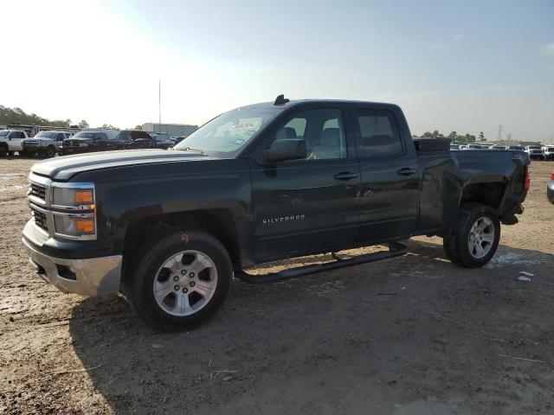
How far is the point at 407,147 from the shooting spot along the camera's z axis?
5.09 metres

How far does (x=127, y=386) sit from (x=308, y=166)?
2.43 m

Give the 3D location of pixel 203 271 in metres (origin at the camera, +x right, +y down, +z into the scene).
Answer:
(-0.64, 0.56, 3.86)

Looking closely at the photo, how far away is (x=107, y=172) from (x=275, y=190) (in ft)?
4.72

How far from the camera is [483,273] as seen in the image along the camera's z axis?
559cm

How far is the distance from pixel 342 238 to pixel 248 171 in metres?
1.30

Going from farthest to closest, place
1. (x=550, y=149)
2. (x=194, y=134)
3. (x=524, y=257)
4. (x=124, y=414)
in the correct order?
(x=550, y=149)
(x=524, y=257)
(x=194, y=134)
(x=124, y=414)

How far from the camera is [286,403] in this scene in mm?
2809

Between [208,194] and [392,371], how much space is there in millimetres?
1977

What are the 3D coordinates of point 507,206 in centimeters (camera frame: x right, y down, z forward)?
(320, -2, 611)

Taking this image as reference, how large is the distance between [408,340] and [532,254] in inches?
157

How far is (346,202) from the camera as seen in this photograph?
14.7ft

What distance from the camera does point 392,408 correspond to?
2.77 metres

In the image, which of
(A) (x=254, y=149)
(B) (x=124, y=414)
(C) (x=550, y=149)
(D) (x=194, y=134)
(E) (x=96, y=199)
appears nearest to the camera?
(B) (x=124, y=414)

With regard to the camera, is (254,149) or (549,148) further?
(549,148)

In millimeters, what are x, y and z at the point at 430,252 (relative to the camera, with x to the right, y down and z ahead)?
(2316, 685, 6648)

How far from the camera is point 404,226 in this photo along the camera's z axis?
5.05 m

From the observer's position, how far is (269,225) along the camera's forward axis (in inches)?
159

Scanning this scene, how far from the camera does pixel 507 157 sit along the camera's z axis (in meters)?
6.00

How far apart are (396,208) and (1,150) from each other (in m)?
30.8

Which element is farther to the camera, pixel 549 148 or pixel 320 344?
pixel 549 148

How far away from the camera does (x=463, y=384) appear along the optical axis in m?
3.06

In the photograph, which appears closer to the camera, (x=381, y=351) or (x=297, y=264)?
(x=381, y=351)
